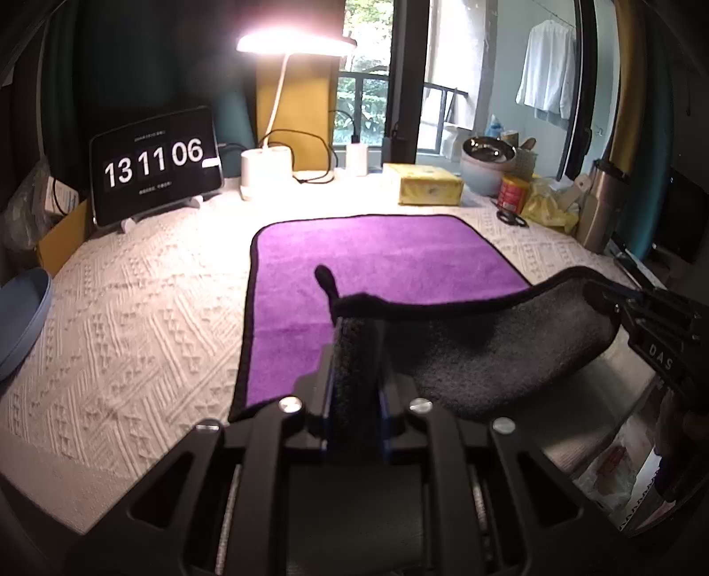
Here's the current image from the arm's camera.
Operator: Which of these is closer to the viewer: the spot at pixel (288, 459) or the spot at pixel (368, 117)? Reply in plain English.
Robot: The nearer one is the spot at pixel (288, 459).
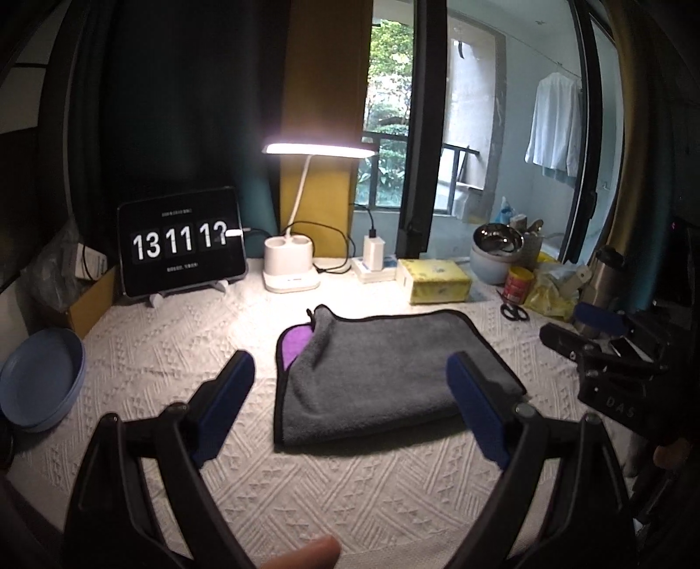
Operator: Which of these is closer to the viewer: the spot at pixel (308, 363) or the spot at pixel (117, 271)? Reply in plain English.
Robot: The nearer one is the spot at pixel (308, 363).
